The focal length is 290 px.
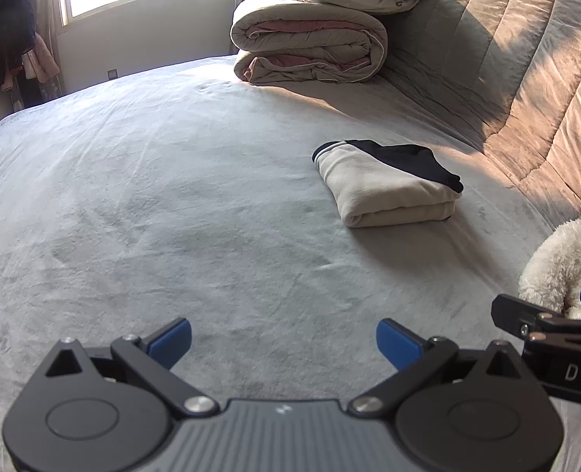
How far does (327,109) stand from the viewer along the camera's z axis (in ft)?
2.205

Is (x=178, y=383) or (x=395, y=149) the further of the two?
(x=395, y=149)

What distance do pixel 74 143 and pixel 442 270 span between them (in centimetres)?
88.0

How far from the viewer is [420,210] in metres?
0.382

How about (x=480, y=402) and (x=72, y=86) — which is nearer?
(x=480, y=402)

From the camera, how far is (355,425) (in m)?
0.051

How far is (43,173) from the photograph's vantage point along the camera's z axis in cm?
50.7

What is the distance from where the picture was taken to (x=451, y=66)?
635 millimetres

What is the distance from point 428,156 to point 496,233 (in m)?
0.174

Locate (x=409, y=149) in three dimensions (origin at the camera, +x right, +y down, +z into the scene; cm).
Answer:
(20.4, -15.1, 45.2)

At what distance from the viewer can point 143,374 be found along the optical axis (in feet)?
0.219

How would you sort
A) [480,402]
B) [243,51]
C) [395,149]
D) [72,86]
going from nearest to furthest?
[480,402]
[395,149]
[243,51]
[72,86]

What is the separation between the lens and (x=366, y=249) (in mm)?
364

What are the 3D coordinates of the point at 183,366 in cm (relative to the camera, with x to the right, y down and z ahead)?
(-10.4, 12.7, 24.6)

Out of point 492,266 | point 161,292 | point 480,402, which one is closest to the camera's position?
point 480,402

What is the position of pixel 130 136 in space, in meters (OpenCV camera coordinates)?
(-0.383, -0.245, 0.589)

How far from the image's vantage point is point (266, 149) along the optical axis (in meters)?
0.526

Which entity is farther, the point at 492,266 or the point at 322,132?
the point at 322,132

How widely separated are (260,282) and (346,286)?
10.0cm

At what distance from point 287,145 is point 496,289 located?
0.437m

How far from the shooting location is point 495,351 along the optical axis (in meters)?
0.074

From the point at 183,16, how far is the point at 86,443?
2572mm

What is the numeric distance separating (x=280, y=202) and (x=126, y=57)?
2.366 m
